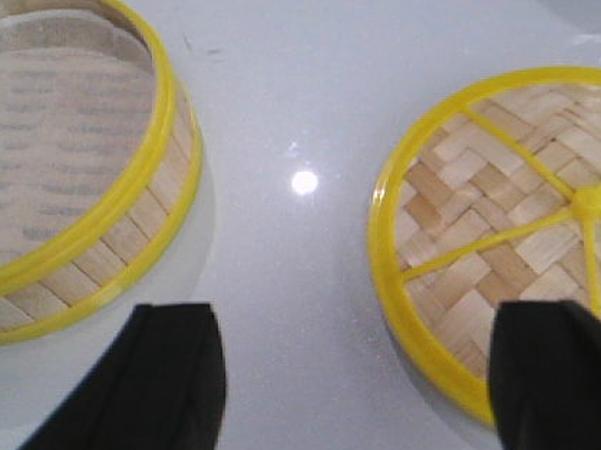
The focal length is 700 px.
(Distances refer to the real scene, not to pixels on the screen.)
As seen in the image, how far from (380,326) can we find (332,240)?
0.058m

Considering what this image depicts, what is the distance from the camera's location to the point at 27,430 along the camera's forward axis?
1.261 feet

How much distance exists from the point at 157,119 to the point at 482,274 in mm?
187

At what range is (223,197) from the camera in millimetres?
432

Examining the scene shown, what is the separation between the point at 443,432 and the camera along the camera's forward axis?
35.1 centimetres

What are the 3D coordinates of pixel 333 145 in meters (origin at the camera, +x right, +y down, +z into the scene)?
(0.021, -0.050, 0.438)

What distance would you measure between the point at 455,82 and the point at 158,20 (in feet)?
0.724

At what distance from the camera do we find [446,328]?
1.146ft

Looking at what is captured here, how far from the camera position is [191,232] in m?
0.424

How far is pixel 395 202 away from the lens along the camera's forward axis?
0.390 meters

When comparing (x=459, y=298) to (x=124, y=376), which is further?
(x=459, y=298)

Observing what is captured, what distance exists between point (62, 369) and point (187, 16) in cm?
25.7

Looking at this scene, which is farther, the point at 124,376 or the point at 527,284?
the point at 527,284

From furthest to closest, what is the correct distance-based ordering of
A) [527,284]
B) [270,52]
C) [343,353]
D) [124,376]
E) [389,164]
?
[270,52]
[389,164]
[343,353]
[527,284]
[124,376]

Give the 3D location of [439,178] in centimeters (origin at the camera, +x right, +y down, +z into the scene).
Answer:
(7.7, -2.6, 38.5)

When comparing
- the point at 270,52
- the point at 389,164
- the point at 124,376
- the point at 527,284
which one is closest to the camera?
the point at 124,376

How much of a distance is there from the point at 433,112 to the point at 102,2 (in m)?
0.214

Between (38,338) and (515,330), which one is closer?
(515,330)

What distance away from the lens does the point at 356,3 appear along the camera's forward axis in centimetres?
49.0

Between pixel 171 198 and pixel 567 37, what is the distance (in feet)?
0.897

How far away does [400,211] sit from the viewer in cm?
38.6

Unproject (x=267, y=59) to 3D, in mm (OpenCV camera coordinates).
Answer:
(-23, -113, 478)

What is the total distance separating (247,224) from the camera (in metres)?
0.421
